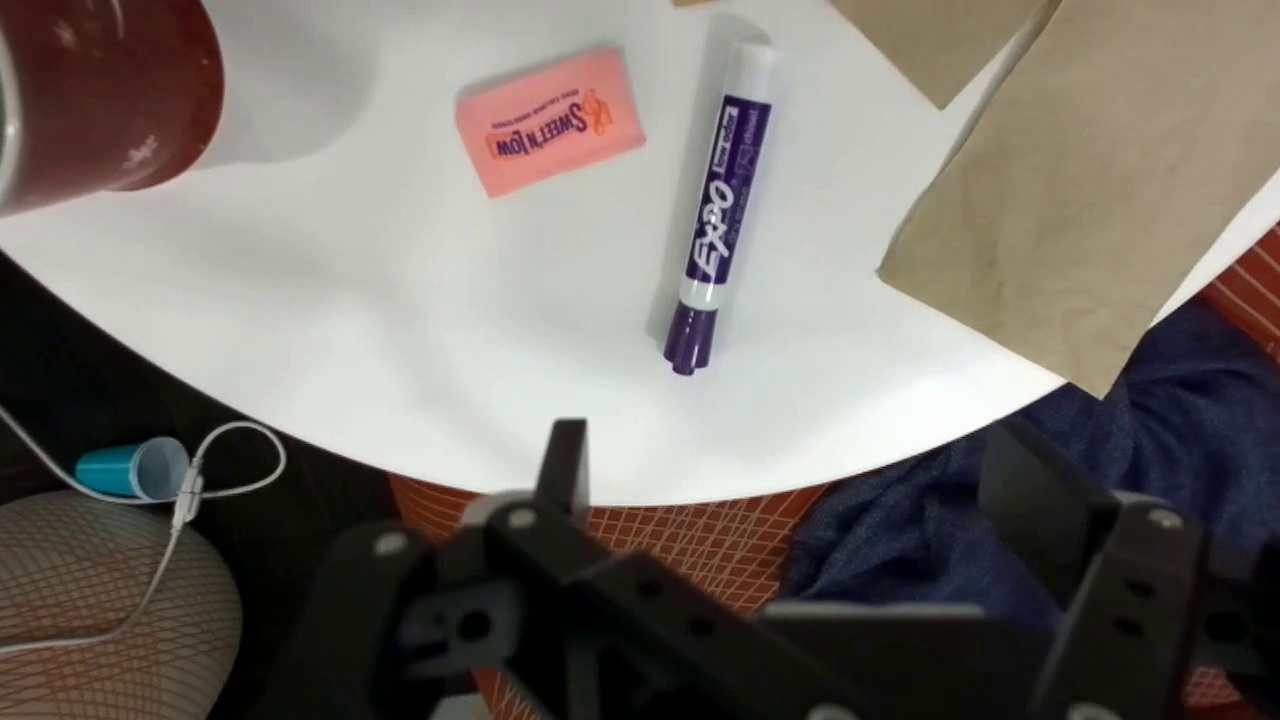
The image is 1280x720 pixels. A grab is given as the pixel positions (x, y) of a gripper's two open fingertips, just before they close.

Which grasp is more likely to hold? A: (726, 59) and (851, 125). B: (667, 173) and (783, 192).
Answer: B

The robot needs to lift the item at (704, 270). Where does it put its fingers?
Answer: [[666, 208], [766, 228]]

